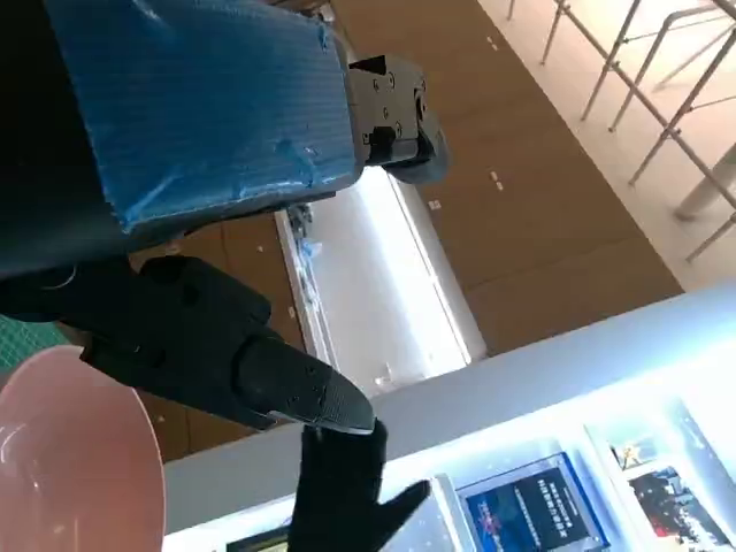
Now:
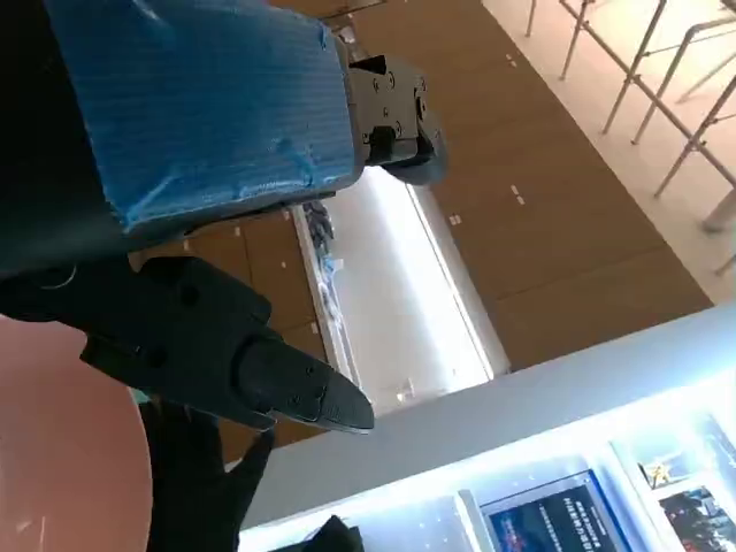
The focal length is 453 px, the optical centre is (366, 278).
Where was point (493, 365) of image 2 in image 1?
[471, 349]
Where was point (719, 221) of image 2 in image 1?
[690, 209]
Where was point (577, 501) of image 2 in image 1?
[551, 483]
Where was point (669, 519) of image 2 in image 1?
[638, 498]
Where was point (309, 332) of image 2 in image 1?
[288, 318]
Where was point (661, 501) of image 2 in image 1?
[631, 482]
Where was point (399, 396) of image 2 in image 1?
[377, 380]
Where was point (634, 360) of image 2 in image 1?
[609, 345]
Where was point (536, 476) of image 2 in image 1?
[512, 459]
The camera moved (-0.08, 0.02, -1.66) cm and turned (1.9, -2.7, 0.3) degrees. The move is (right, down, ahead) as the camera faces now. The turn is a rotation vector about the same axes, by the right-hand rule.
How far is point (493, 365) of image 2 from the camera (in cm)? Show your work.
Same point in image 1: (471, 349)
Lens distortion: small
Corrected for the turn = (471, 349) rotated by (-1.9, 2.7, -0.3) degrees = (495, 365)
Disparity in x = 495 - 493 = 2 px, too small to triangulate
Depth ≈ 180.7 cm
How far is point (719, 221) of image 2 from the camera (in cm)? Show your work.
Same point in image 1: (690, 209)
Lens distortion: small
Corrected for the turn = (690, 209) rotated by (-1.9, 2.7, -0.3) degrees = (721, 220)
Disparity in x = 721 - 719 = 2 px, too small to triangulate
Depth ≈ 224.3 cm
